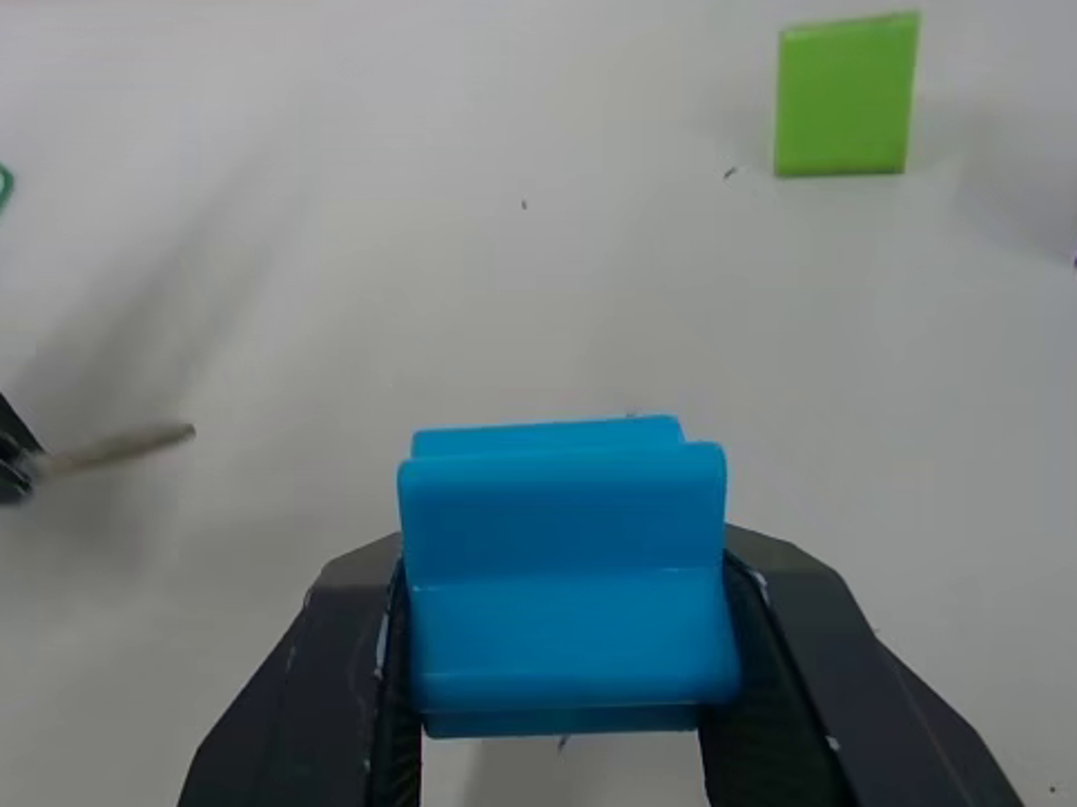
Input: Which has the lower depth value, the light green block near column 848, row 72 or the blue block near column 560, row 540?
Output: the blue block
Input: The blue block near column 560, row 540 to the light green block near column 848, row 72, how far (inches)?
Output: approx. 6.8 inches
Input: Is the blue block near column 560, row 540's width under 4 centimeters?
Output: yes
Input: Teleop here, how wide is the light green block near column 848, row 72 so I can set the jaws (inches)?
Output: approx. 1.1 inches
